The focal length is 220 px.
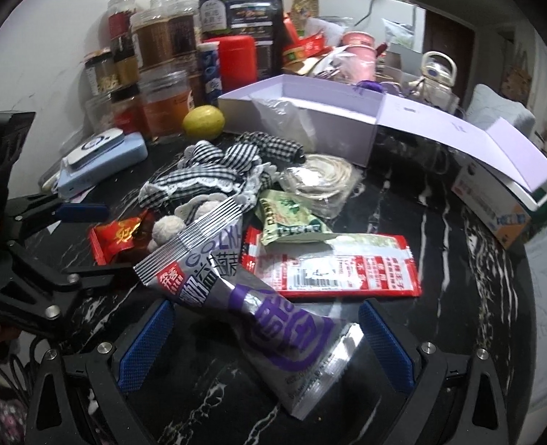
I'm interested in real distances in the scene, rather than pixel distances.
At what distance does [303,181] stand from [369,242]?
0.251ft

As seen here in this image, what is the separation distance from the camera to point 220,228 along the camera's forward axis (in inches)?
4.56

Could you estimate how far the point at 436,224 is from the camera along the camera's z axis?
0.189 m

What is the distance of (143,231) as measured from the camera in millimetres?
144

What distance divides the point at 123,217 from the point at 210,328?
0.157 meters

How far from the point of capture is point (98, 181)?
243 mm

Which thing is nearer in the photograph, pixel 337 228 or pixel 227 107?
pixel 337 228

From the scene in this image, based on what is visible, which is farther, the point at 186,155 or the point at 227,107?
the point at 227,107

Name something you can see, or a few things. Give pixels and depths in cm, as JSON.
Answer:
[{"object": "checked cloth", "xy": [206, 174], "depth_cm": 13.5}]

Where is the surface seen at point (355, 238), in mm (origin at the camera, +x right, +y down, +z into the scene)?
(64, 12, 167)

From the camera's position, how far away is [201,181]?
0.131 m

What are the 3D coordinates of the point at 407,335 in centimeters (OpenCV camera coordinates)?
(5.5, 4.5, 7.1)

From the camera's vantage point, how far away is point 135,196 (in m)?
0.221

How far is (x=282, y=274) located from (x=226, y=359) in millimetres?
66

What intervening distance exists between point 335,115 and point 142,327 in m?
0.257

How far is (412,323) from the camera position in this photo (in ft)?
0.409

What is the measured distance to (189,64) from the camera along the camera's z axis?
283mm

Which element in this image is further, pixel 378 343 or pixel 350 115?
pixel 350 115
